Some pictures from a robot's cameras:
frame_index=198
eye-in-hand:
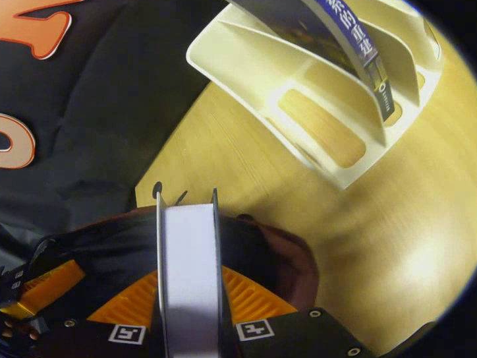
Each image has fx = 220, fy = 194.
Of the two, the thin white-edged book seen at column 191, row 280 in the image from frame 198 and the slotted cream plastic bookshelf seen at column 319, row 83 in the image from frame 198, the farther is the slotted cream plastic bookshelf.
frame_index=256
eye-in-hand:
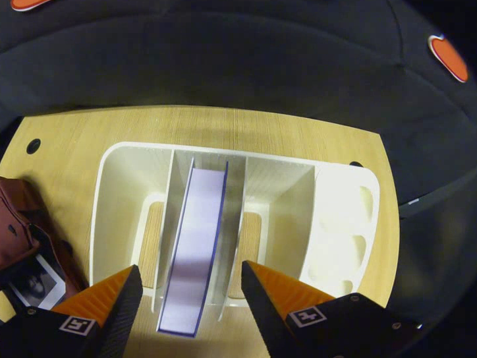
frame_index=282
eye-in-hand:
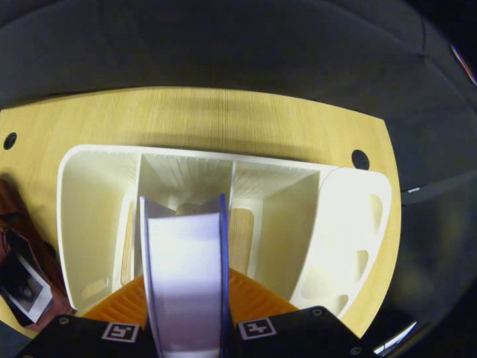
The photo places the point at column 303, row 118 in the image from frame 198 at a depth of 0.318 m.
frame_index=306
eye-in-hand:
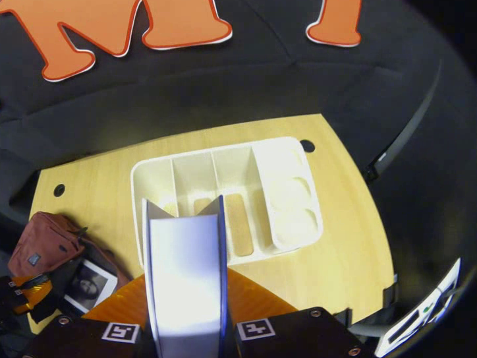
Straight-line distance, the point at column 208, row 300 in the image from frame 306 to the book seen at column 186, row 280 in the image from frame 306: 0.016 m.
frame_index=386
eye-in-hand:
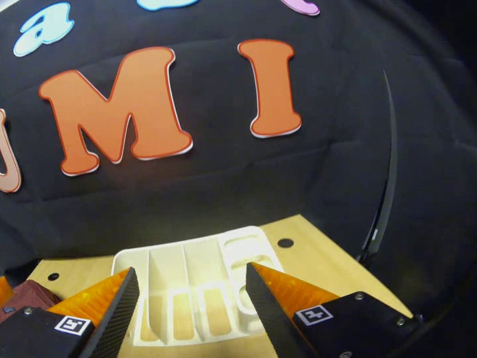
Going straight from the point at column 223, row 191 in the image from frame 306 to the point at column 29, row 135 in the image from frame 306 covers 0.574 m.
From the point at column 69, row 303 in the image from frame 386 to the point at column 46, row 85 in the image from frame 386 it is 0.538 m.
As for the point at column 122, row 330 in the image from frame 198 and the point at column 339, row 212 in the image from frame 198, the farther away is the point at column 339, row 212 in the image from frame 198.
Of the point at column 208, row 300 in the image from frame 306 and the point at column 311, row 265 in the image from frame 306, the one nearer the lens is the point at column 208, row 300 in the image from frame 306.
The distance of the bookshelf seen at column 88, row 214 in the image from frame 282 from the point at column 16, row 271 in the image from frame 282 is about 0.275 m.
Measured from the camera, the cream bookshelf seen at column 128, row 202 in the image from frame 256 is 0.284 m away.
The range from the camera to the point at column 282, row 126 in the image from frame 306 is 0.693 m.
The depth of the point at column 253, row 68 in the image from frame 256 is 0.274 m.
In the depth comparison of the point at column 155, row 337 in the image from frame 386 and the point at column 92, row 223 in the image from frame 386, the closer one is the point at column 155, row 337 in the image from frame 386.
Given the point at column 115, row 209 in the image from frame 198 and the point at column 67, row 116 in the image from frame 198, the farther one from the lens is the point at column 115, row 209 in the image from frame 198.
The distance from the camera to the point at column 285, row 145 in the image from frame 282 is 0.397 m.
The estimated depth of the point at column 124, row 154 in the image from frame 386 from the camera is 0.431 m.
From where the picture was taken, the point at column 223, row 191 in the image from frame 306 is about 0.546 m away.
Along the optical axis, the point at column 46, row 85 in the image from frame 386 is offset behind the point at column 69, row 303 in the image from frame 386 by 0.228 m.
